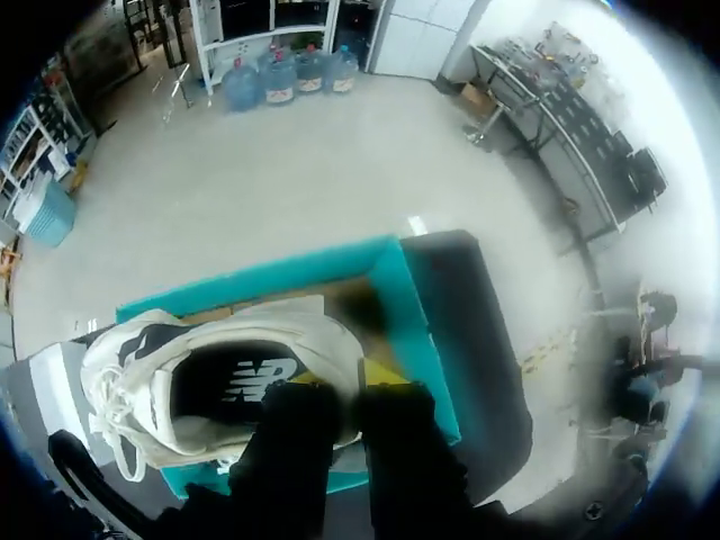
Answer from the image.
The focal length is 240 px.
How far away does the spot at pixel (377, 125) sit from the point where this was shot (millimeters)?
1608 mm or so.
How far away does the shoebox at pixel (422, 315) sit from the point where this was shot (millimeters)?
265 mm or so.
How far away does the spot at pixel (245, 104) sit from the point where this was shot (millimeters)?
1419 mm or so.
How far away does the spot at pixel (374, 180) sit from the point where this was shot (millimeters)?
1440 mm or so.
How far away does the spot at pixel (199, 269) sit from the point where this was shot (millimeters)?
1123 mm or so.
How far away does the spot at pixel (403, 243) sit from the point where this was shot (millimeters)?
463 mm or so.
